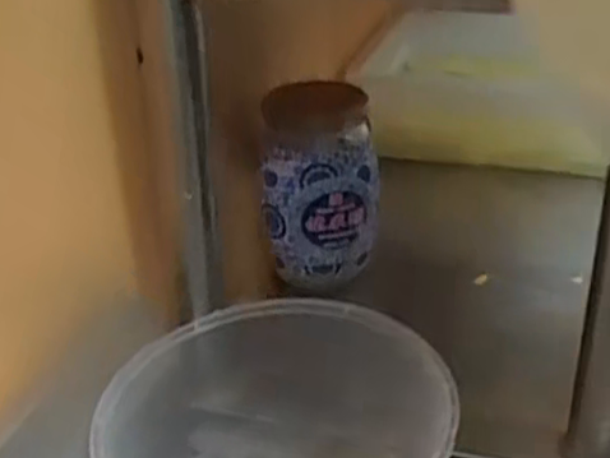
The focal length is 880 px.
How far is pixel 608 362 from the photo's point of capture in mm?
482

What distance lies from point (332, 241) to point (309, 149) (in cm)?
8.0

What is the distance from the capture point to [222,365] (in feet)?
1.83

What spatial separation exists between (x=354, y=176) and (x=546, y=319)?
20.9 centimetres

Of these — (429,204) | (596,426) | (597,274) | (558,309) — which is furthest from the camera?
(429,204)

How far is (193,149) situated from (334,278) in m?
0.28

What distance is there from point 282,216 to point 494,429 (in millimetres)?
238

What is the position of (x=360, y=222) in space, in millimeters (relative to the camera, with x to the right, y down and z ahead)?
(46, -5, 723)

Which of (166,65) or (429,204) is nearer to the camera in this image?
(166,65)

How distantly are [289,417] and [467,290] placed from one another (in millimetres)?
263

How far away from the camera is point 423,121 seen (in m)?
1.03

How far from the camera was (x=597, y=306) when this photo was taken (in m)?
0.46

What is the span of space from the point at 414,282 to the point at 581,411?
10.92 inches

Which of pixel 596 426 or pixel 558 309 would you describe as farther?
pixel 558 309

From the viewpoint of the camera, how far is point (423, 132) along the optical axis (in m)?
1.04

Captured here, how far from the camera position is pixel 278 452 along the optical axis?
22.45 inches

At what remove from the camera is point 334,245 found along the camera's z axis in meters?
0.73

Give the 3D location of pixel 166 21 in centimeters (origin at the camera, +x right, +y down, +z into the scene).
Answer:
(-7.4, -11.2, 47.4)

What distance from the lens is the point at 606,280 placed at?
449 mm

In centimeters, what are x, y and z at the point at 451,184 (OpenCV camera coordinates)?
(16.2, -4.9, 97.2)

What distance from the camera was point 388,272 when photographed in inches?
30.42

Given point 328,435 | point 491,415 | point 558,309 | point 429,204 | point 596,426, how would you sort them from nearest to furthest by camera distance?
1. point 596,426
2. point 328,435
3. point 491,415
4. point 558,309
5. point 429,204

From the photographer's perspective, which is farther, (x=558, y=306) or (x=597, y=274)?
(x=558, y=306)
